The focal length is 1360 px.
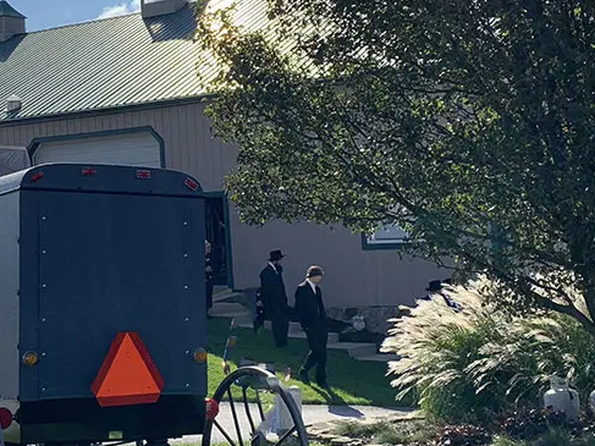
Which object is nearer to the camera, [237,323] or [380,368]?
[380,368]

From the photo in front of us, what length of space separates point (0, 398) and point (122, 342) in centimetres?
74

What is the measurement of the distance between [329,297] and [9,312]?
16768mm

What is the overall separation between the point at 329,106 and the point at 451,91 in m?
1.10

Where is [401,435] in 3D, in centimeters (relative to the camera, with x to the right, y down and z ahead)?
(98, 203, 1304)

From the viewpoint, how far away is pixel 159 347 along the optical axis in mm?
7611

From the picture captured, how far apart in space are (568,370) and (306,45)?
13.4 ft

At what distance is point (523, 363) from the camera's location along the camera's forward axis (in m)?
13.5

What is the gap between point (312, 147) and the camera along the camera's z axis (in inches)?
488

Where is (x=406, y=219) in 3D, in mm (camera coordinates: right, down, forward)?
(957, -31, 12176)

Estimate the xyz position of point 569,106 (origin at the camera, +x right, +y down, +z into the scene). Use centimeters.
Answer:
(207, -89, 1064)

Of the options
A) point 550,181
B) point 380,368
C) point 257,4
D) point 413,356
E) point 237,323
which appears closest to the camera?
point 550,181

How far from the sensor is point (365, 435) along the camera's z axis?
1339 cm

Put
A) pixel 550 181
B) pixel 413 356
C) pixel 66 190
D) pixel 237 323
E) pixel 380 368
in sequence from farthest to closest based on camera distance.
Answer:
pixel 237 323
pixel 380 368
pixel 413 356
pixel 550 181
pixel 66 190

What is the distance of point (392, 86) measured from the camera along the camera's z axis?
38.8 ft

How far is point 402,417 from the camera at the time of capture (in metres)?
14.4

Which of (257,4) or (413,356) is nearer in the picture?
(413,356)

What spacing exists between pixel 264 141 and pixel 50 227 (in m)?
5.45

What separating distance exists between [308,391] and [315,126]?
5.79 m

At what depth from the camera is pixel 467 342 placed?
14.1 m

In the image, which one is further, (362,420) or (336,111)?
(362,420)

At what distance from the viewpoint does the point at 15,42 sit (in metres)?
34.8

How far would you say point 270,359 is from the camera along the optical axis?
64.3 feet
